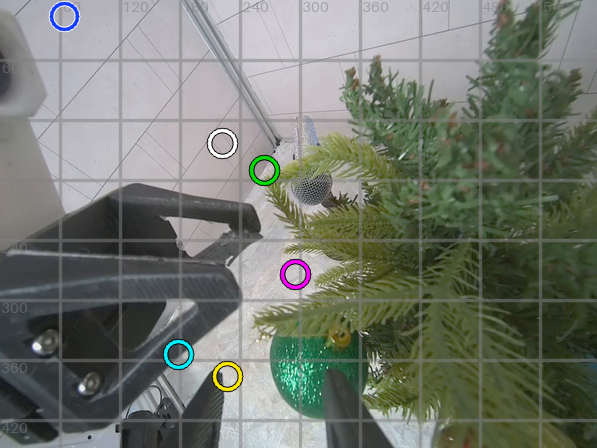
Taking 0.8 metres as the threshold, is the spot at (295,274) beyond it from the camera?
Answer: No
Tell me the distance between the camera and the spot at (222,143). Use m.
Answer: About 0.716 metres
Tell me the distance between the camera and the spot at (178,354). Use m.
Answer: About 0.094 metres
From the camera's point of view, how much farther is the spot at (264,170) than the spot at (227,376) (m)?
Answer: About 0.313 metres
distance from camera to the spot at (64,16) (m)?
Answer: About 0.432 metres
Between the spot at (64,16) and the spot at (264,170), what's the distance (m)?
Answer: About 0.532 metres
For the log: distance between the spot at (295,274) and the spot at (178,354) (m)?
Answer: About 0.475 metres
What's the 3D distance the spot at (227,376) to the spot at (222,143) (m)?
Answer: About 0.561 metres
